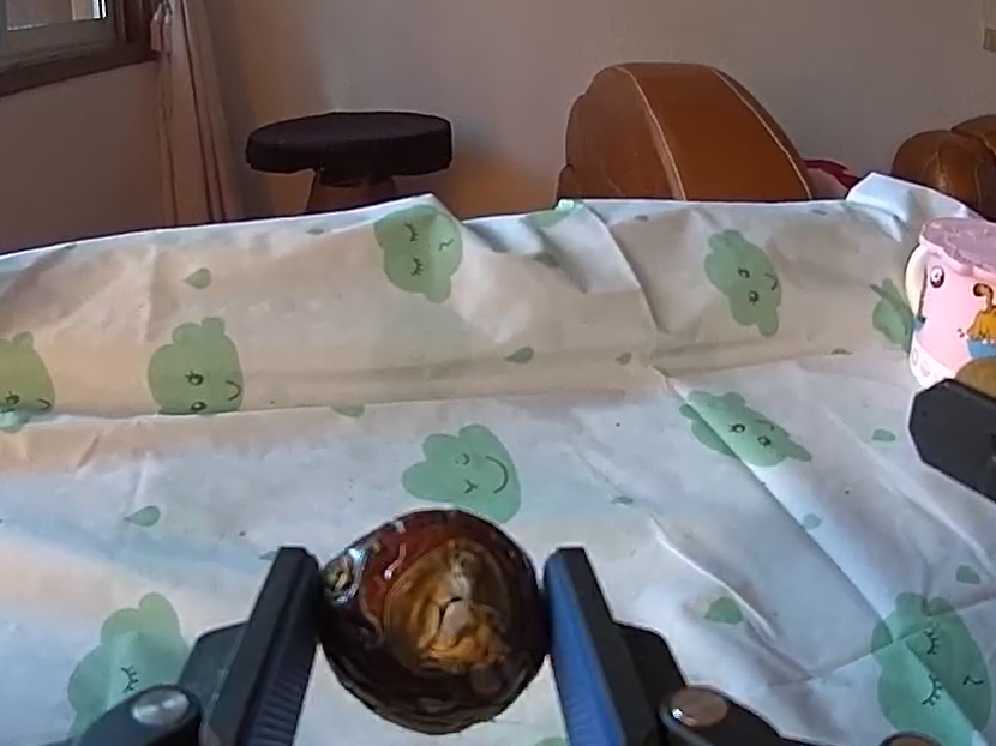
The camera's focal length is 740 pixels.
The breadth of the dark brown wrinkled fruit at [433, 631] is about 3.5 cm.
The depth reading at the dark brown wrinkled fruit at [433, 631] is 10.2 cm.
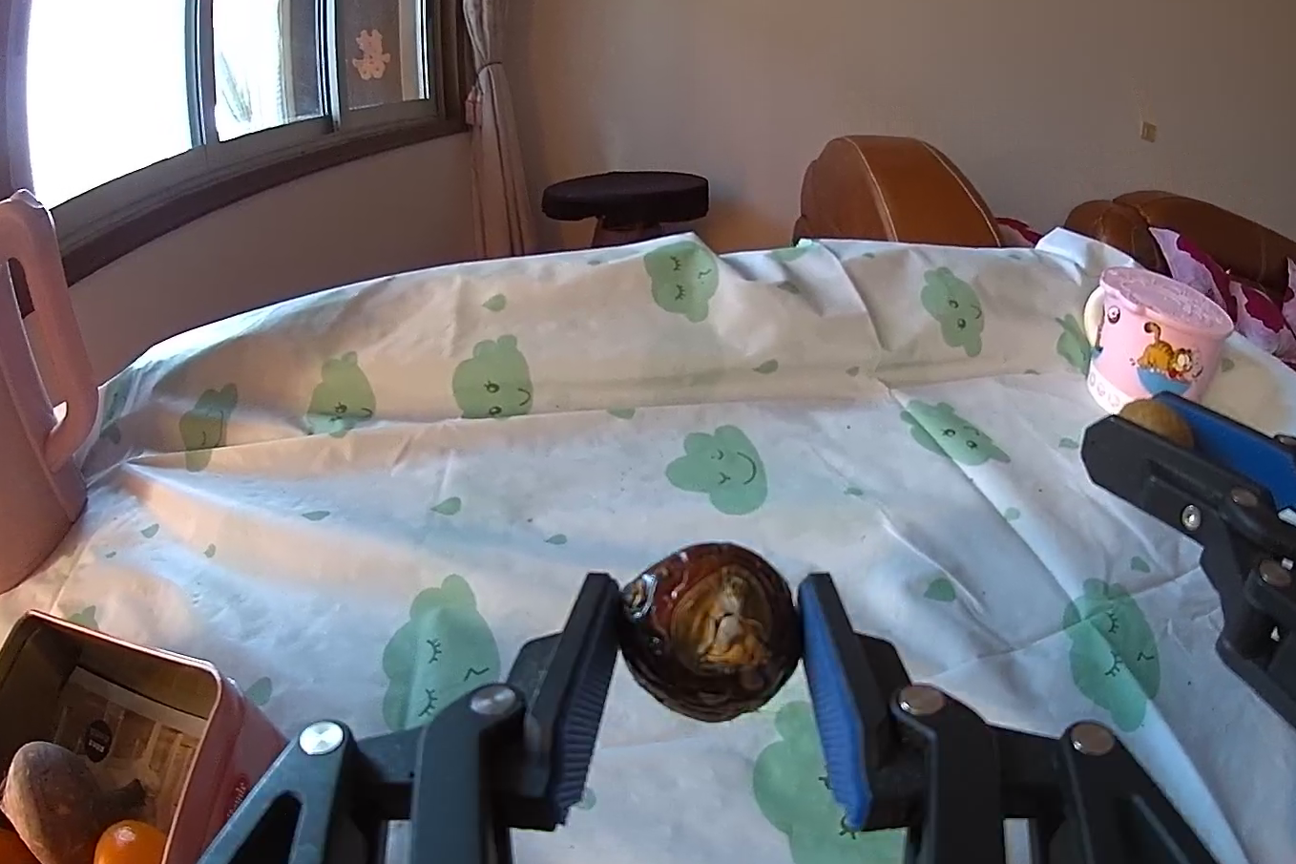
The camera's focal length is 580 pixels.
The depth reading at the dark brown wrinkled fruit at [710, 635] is 10.2 cm.
